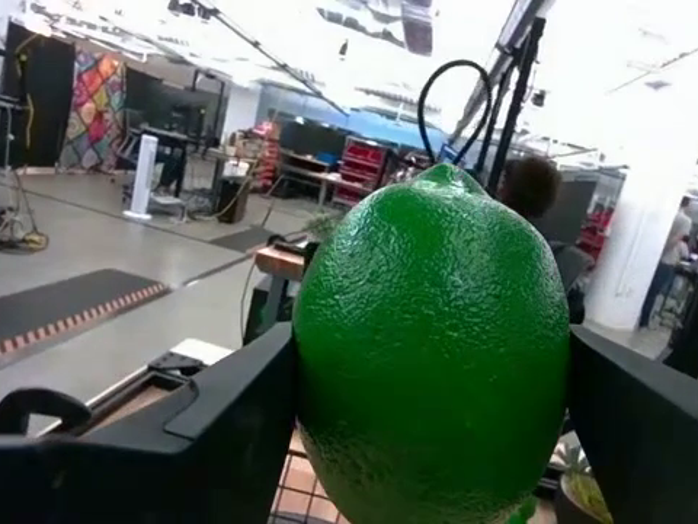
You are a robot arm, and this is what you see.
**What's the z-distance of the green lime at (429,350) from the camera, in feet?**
Roughly 0.3 feet.

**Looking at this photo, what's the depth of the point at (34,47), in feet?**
Roughly 12.8 feet.

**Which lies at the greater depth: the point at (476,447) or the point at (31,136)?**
The point at (31,136).

